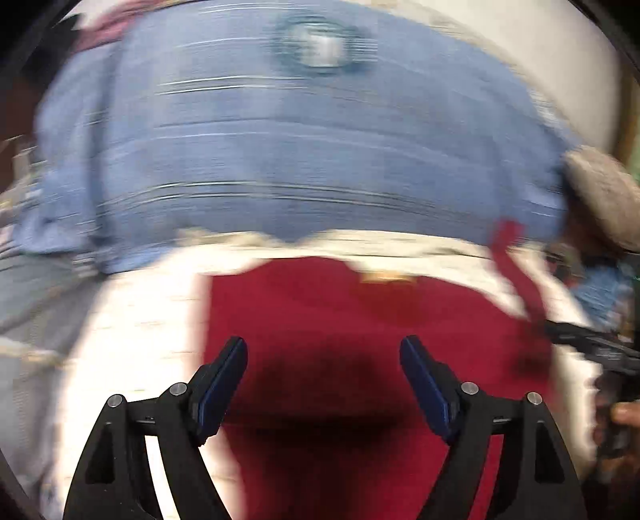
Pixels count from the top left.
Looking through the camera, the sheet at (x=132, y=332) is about 21.8 centimetres away.
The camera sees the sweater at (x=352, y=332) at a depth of 25.3 centimetres.
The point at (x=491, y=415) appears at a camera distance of 5.6 centimetres.
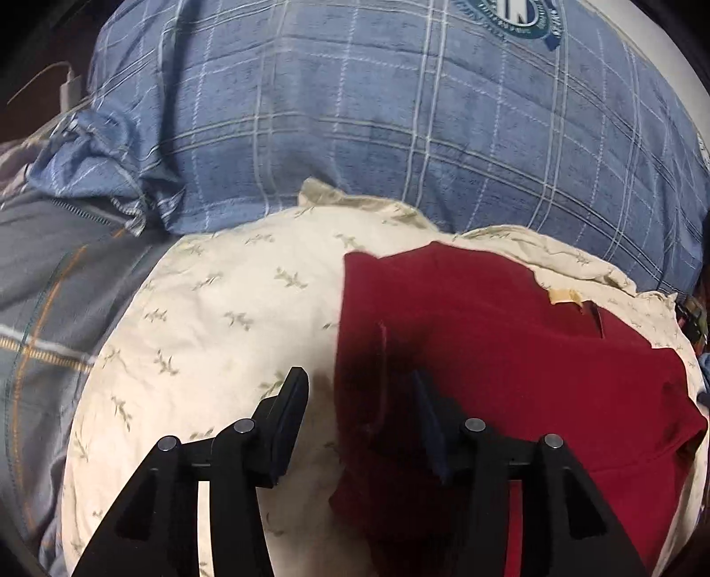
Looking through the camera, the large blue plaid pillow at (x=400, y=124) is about 24.3 centimetres away.
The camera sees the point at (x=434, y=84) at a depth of 21.1 centimetres.
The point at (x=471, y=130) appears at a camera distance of 22.6 centimetres.
